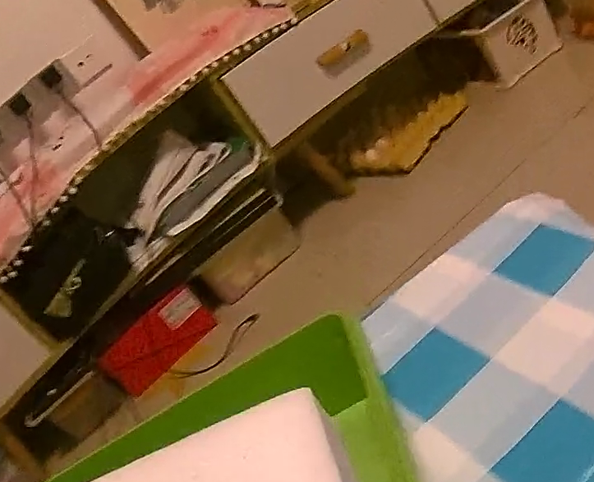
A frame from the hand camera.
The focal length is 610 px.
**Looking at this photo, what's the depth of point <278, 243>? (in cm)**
123cm.

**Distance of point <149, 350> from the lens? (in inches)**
45in.

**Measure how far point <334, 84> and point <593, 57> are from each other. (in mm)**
617mm.

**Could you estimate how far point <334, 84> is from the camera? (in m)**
1.17m.

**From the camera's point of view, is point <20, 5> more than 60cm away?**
Yes.

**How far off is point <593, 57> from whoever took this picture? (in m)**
1.26m.

